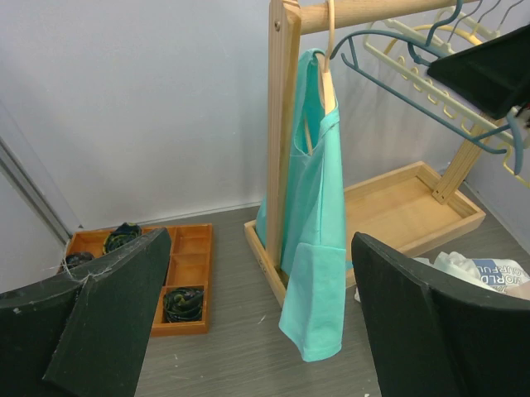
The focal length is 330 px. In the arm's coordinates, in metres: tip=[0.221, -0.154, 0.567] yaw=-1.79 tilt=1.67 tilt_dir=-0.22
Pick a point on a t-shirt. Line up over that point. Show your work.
T-shirt: pixel (319, 240)
Going straight down, the gripper lands: below the image
Offset right in the image ~ 0.057 m
Offset up in the image ~ 0.117 m
Image right, in the arm's axes = (cos(yaw), sin(yaw)) = (cos(-1.79), sin(-1.79)) = (-0.217, -0.976)
Image up, in the arm's axes = (-sin(yaw), cos(yaw)) = (0.976, -0.217)
Move = offset right * image right + offset up * image up = 0.057 * (-0.217, -0.976) + 0.117 * (0.976, -0.217) = (0.102, -0.081) m
Goal = tip + move = (0.221, -0.154) + (0.102, -0.081) = (0.323, -0.235) m
Distance to move = sqrt(0.102**2 + (-0.081)**2) = 0.130 m
Lined up already (within 0.02 m)? 0.130 >= 0.02, so no
